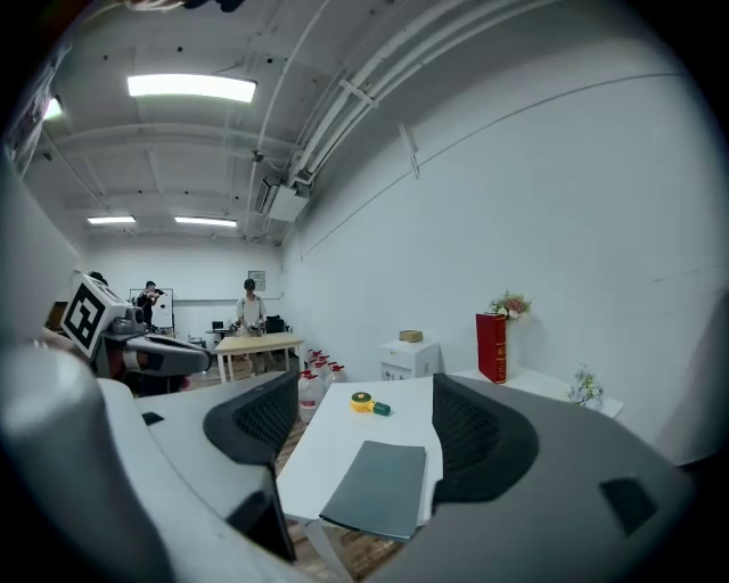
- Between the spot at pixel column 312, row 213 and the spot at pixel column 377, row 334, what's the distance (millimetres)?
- approximately 2500 mm
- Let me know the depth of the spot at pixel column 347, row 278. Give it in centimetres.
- approximately 198.9 cm
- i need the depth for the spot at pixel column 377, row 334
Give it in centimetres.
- approximately 157.9 cm
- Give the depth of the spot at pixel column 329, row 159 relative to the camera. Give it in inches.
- approximately 94.7 in
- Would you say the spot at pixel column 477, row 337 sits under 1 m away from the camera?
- yes
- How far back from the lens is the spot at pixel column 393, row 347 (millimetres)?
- approximately 1026 mm
